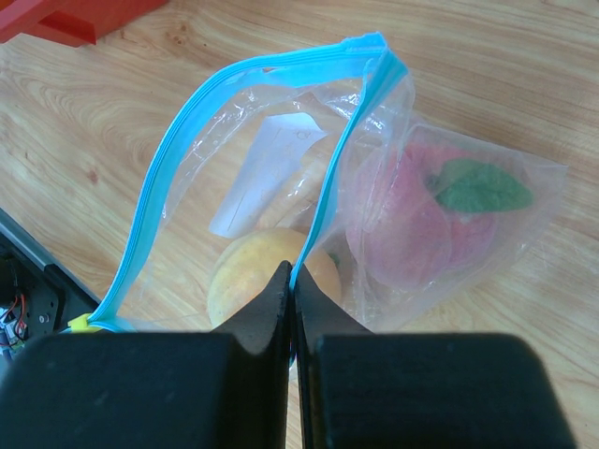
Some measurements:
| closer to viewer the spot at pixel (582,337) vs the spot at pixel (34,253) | the spot at pixel (582,337) |
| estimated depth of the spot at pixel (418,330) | 0.224 meters |
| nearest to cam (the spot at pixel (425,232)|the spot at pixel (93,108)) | the spot at pixel (425,232) |
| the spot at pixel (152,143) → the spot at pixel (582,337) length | 0.337 meters |
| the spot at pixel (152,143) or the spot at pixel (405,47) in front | the spot at pixel (405,47) |
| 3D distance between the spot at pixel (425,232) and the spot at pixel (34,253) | 0.446 meters |
